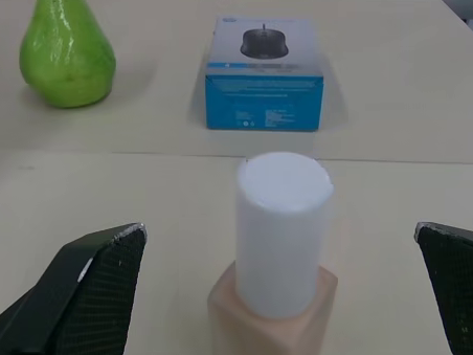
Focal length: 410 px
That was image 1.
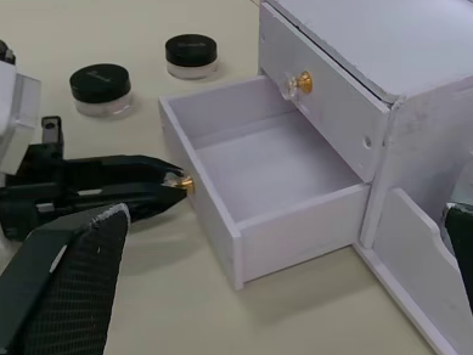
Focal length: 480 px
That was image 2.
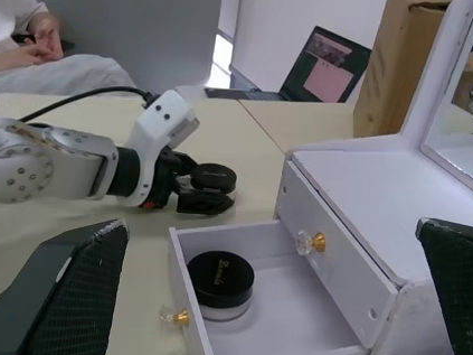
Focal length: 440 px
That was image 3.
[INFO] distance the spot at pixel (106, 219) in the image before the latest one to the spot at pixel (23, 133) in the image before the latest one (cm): 17.5
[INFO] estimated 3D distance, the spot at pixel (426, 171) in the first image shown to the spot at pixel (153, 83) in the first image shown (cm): 23.4
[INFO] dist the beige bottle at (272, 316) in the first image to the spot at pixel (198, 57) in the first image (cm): 33.2
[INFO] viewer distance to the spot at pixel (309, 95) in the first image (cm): 29.2
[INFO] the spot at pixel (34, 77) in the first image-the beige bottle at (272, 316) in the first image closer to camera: beige bottle at (272, 316) in the first image
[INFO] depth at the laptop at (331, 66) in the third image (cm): 113.5
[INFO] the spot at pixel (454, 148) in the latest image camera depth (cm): 35.9
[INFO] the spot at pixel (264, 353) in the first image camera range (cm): 12.5
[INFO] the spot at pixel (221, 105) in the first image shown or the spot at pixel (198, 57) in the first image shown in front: spot at pixel (221, 105) in the first image shown
